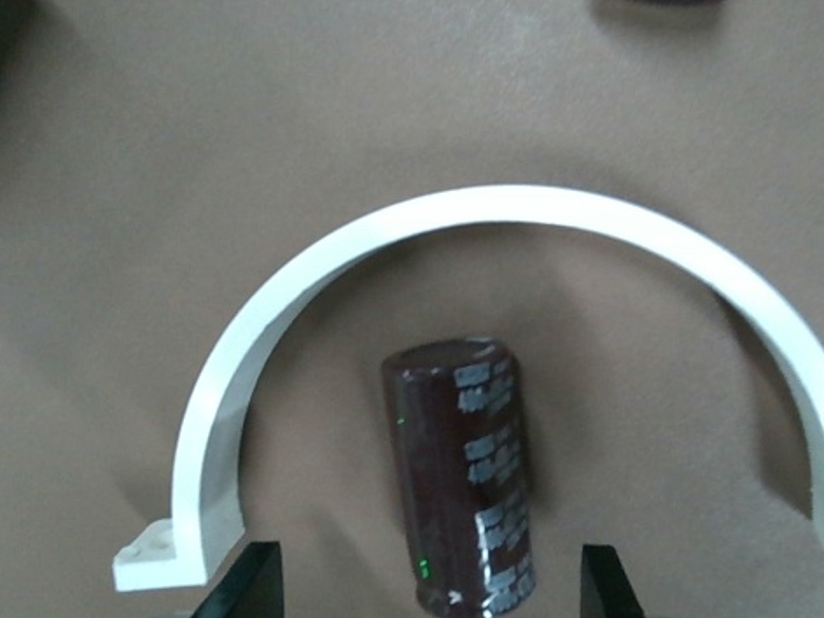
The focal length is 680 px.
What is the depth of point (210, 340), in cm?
17.8
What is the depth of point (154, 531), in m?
0.18
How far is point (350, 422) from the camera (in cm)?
17.8
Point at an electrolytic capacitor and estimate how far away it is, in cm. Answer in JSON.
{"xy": [464, 478], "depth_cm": 14.8}
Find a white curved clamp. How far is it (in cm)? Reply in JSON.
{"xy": [537, 217], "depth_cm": 14.6}
